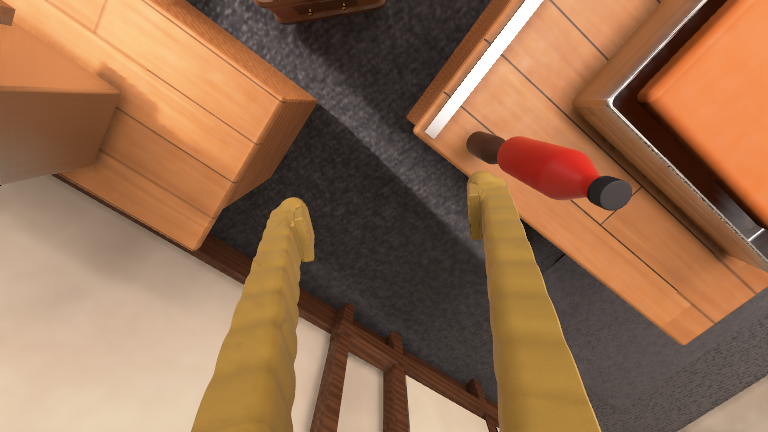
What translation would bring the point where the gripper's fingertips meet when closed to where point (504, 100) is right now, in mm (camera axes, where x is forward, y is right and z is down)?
(498, 290, -276)

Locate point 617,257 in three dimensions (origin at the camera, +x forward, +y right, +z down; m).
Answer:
(0.883, 0.685, 0.122)

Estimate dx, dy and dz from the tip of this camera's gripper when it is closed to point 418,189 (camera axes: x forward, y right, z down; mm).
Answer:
(1508, 197, -149)

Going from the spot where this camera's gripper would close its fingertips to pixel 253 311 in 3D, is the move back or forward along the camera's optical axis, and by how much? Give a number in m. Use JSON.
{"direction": "back", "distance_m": 0.124}

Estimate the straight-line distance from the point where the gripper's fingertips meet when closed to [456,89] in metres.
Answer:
0.589

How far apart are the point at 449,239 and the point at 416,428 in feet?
3.364

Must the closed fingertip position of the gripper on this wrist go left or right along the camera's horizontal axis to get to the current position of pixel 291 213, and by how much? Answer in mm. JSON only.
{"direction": "left", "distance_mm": 68}

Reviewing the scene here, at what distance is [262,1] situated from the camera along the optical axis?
1.133 metres

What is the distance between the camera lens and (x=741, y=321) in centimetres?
204.8

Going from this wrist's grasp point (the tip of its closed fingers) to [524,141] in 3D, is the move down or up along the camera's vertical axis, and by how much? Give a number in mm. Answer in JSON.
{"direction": "up", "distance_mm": 117}

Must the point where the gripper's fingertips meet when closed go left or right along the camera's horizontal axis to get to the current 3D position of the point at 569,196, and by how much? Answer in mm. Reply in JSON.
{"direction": "right", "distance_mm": 231}

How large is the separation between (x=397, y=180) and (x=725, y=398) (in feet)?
10.150

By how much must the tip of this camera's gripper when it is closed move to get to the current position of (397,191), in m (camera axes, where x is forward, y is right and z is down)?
(1.513, 0.075, -0.138)

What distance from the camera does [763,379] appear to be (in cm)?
224.8

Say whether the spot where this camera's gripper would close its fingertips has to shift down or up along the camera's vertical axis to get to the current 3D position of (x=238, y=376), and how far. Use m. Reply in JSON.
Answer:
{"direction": "down", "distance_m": 0.049}

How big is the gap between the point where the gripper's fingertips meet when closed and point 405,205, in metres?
1.549

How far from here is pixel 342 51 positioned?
58.76 inches

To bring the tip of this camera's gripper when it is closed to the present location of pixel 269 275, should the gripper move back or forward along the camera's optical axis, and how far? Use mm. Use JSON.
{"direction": "back", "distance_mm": 100}

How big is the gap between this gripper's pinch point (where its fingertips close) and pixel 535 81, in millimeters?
679

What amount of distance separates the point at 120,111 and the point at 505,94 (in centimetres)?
101.4
